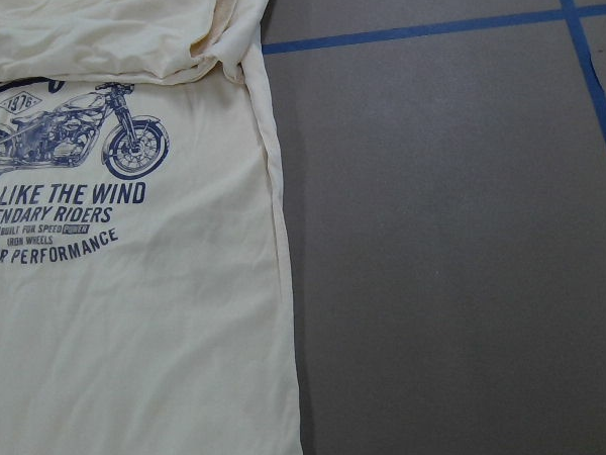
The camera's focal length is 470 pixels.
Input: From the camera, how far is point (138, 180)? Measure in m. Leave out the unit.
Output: 0.339
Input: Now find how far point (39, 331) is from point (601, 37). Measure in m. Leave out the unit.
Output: 0.446
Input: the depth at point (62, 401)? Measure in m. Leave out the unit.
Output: 0.292
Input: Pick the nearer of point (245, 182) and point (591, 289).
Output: point (591, 289)
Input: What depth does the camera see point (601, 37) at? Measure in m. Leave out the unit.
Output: 0.340
